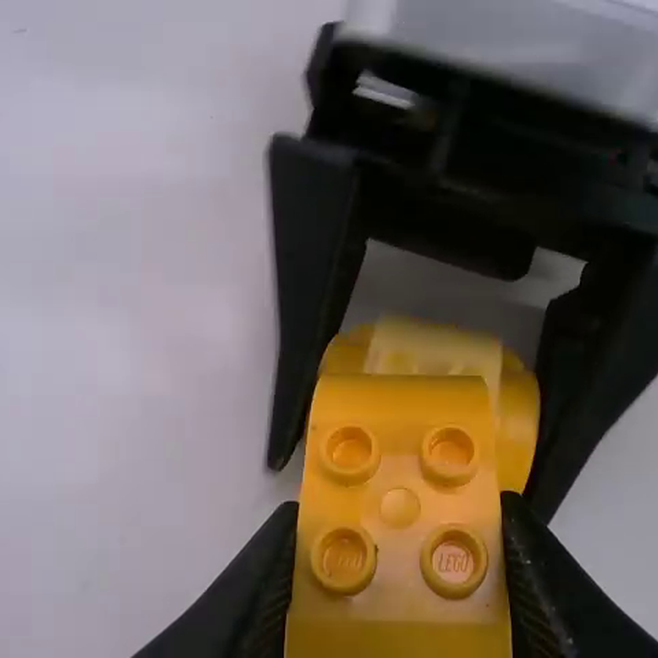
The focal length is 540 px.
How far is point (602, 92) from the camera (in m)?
0.075
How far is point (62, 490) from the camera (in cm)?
14.4
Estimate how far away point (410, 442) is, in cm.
9.2
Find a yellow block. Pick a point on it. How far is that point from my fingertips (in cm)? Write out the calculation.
Where the fingertips would meet: pixel (396, 528), depth ≈ 9.5 cm
Yellow block: pixel (399, 562), depth ≈ 8.2 cm
Ahead = object depth - fingertip depth = 8.2 - 9.5 = -1.3 cm
Right of the fingertips ≈ 0.0 cm
Down from the fingertips ≈ 0.1 cm
Distance = sqrt(ahead^2 + right^2 + down^2) = sqrt((-1.3)^2 + 0.0^2 + 0.1^2) = 1.3 cm
